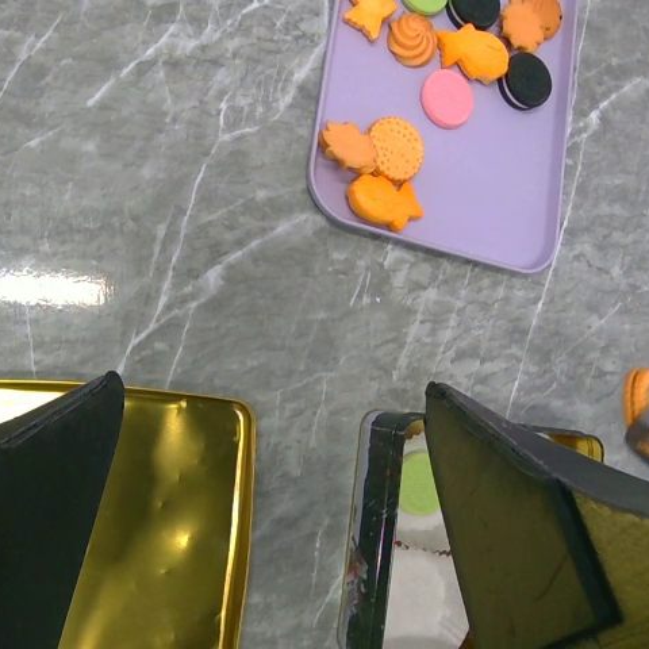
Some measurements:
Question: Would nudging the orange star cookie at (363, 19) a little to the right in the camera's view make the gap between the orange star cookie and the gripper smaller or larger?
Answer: Larger.

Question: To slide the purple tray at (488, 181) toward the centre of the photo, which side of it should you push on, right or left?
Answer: Right.

